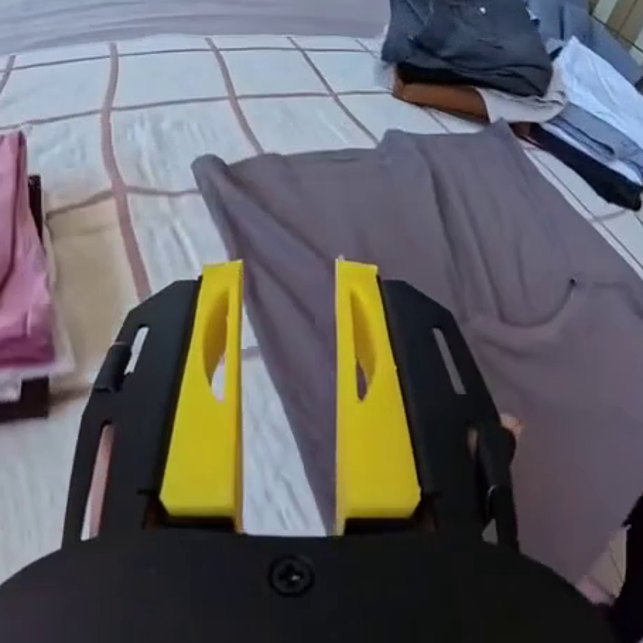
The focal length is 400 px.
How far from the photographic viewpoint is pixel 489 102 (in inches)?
26.16

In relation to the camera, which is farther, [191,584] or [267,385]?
[267,385]

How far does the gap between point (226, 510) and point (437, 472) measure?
0.04 metres

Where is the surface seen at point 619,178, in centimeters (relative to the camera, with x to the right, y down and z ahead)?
(66.7, -28.6, 70.2)

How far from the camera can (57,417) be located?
0.26 m

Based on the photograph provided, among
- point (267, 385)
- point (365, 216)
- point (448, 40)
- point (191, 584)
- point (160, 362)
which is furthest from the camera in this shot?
point (448, 40)

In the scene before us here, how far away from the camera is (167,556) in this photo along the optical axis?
5.1 centimetres

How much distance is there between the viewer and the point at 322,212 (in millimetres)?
454

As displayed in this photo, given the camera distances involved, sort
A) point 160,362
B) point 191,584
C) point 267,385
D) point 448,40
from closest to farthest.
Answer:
point 191,584 < point 160,362 < point 267,385 < point 448,40

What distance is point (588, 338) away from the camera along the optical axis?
0.46m

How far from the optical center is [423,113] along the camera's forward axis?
67.9 centimetres

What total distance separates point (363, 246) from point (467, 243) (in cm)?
15.2

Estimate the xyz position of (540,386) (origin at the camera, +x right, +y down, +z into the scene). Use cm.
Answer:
(23.6, 7.4, 39.5)

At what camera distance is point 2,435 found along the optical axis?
9.38 inches

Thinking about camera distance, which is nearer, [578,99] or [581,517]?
[581,517]

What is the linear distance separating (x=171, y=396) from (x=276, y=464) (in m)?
0.23

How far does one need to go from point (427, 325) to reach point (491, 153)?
69.4 cm

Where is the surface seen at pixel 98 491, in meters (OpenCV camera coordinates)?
(-0.041, 0.033, 0.064)

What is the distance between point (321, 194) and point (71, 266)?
299 millimetres

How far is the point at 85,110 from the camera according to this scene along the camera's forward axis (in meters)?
0.45

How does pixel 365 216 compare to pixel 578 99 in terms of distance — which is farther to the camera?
pixel 578 99

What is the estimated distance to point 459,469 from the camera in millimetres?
72

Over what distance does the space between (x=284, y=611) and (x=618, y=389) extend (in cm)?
55.0
